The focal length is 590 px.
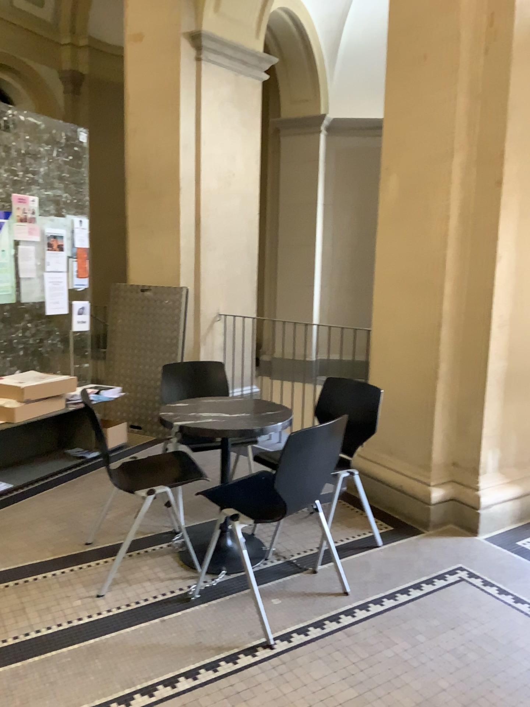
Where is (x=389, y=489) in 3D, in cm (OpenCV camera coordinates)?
(72, 80, 345)

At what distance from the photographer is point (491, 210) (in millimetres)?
3100

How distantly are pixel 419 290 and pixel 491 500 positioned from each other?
1230 millimetres

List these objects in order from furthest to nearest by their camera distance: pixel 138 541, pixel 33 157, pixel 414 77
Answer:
pixel 33 157, pixel 414 77, pixel 138 541

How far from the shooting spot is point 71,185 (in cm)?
434

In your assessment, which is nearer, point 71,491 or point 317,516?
point 317,516

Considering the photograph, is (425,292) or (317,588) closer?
(317,588)

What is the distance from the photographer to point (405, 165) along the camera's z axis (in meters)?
3.34

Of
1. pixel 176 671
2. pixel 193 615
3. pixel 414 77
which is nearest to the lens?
pixel 176 671

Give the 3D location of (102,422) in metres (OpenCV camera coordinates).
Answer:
(-1.23, 0.53, 4.45)

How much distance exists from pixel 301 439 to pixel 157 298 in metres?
2.85

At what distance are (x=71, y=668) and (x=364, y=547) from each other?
1.54m

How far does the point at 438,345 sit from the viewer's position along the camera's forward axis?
10.7 feet

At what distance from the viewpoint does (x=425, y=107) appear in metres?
3.23

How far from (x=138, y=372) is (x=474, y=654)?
3389mm

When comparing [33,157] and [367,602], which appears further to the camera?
[33,157]

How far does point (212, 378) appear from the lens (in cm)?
366

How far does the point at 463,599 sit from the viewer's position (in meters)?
2.55

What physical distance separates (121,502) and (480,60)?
3125 mm

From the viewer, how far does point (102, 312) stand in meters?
4.85

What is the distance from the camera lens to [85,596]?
249 cm

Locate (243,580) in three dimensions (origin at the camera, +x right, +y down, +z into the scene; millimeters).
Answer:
(-103, 1017, 2629)

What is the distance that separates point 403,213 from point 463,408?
3.82 ft
